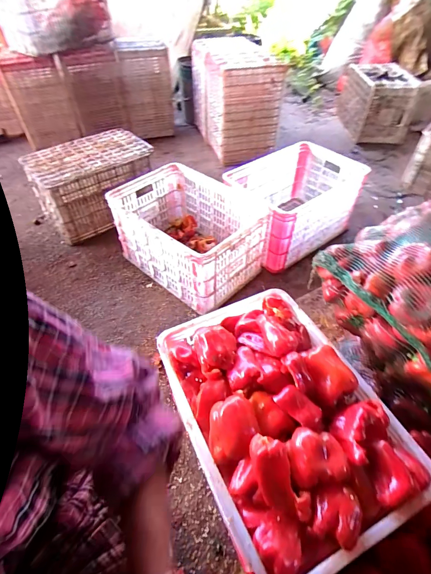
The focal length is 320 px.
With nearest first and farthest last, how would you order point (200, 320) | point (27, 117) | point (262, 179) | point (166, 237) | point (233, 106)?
point (200, 320) → point (166, 237) → point (262, 179) → point (233, 106) → point (27, 117)

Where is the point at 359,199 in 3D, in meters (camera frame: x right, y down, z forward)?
(0.736, -0.448, 1.645)

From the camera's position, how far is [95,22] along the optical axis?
1852mm

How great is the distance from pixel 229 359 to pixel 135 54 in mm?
2007

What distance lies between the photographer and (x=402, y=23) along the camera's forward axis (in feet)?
6.88

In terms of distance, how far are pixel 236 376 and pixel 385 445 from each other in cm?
28.8

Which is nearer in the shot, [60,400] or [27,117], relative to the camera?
[60,400]

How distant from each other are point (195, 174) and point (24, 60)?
57.08 inches

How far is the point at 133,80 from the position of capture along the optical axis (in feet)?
6.49

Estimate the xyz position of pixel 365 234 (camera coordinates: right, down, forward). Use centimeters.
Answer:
(41.2, -14.4, 88.1)

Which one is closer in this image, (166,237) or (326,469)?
(326,469)

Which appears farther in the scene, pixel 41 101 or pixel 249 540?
pixel 41 101

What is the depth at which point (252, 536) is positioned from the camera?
502 millimetres

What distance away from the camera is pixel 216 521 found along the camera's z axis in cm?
74.9

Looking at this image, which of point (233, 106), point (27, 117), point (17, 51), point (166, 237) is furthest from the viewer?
point (27, 117)

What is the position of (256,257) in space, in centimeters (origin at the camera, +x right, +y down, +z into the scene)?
(15.2, -10.9, 119.0)

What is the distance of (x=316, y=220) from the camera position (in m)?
1.22

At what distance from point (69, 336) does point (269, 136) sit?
1.83 metres

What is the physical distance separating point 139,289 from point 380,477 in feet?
3.18

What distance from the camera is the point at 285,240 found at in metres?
1.17

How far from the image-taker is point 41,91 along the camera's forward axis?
2.02m

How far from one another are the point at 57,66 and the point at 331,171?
172.7 centimetres

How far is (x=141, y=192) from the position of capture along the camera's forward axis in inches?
51.94
